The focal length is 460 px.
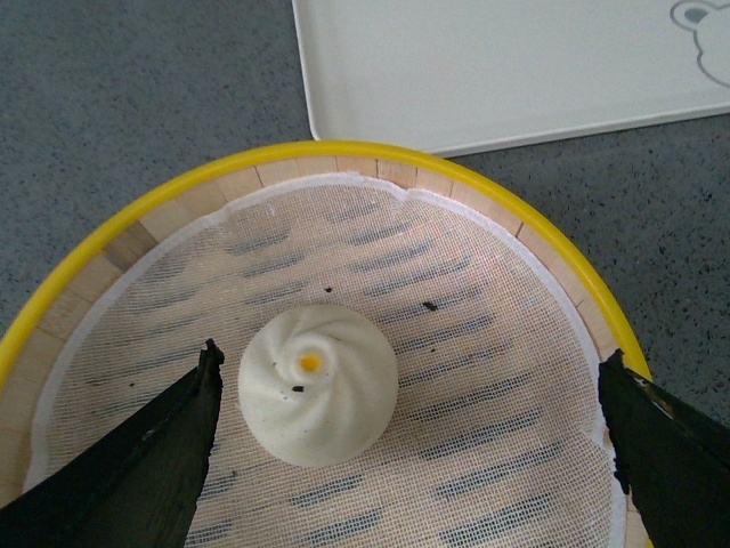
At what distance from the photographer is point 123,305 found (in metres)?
0.189

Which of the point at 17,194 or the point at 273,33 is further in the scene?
the point at 273,33

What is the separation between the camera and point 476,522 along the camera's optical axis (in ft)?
0.504

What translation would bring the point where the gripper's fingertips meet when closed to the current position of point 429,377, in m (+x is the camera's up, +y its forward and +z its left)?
(-0.017, 0.078, -0.017)

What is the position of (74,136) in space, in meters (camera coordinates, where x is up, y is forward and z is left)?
(0.093, 0.291, 0.187)

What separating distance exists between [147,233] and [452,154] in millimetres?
169

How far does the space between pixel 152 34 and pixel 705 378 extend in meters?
0.408

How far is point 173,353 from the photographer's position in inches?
7.38

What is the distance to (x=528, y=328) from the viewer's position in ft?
0.595

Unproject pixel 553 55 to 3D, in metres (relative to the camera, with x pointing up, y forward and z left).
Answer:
(0.150, 0.301, -0.126)

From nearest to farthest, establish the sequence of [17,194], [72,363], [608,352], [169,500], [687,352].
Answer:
1. [169,500]
2. [608,352]
3. [72,363]
4. [687,352]
5. [17,194]

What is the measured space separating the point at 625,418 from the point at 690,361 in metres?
0.151

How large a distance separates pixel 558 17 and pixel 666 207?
0.169 metres

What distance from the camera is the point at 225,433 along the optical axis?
6.78 inches

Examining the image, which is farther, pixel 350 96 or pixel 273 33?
pixel 273 33

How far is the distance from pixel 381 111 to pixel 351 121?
2.0cm

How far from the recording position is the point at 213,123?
11.23 inches

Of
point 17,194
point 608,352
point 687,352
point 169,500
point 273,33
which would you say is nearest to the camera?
point 169,500

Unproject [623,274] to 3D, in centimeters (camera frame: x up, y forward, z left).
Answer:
(0.3, 22.5, -12.8)

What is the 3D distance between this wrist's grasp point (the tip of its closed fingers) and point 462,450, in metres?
0.081

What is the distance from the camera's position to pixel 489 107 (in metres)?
0.280

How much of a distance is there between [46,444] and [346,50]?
28.3cm

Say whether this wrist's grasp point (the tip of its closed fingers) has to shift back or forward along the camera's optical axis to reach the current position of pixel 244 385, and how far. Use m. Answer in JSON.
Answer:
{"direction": "forward", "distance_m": 0.048}

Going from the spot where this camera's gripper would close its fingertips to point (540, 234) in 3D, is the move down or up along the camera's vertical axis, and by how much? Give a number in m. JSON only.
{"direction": "up", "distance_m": 0.039}

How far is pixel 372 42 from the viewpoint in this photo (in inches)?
12.40

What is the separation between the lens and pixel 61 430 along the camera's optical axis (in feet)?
0.536

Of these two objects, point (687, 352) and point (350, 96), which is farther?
point (350, 96)
